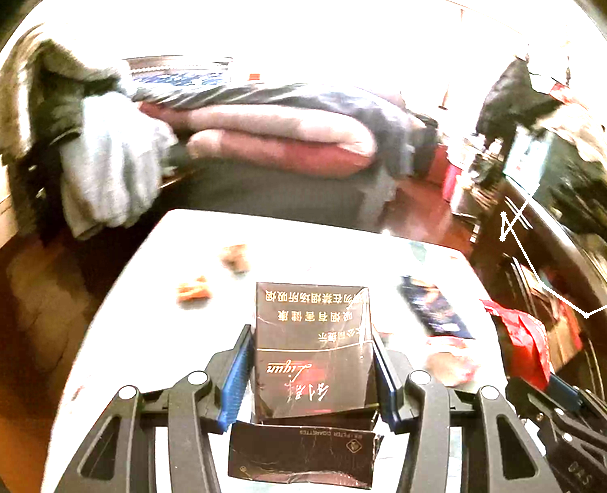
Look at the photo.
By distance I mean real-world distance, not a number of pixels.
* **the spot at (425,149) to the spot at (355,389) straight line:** 114 inches.
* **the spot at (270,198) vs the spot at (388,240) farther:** The spot at (270,198).
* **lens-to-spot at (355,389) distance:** 3 inches.
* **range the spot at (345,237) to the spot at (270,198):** 13 inches.
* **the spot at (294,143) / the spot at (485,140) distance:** 62 inches.
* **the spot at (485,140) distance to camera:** 51 inches.
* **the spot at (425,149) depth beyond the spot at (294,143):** 70 inches.
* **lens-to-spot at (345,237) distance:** 16 inches.
